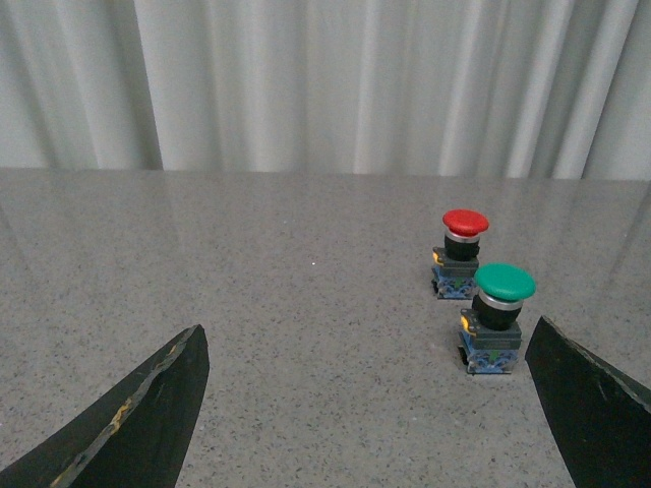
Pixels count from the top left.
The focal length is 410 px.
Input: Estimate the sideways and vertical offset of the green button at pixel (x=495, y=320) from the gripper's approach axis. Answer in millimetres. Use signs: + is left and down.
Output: -103, 108
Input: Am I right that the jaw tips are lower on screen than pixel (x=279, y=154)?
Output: yes
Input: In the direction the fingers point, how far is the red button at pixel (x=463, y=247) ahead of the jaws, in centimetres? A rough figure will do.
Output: 22
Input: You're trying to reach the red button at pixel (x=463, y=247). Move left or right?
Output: right
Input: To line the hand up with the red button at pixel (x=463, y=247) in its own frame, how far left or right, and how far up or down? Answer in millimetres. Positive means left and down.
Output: -107, 103
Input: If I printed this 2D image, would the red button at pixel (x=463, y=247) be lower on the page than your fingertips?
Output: no
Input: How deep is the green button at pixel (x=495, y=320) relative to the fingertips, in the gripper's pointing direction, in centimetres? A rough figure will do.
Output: 13
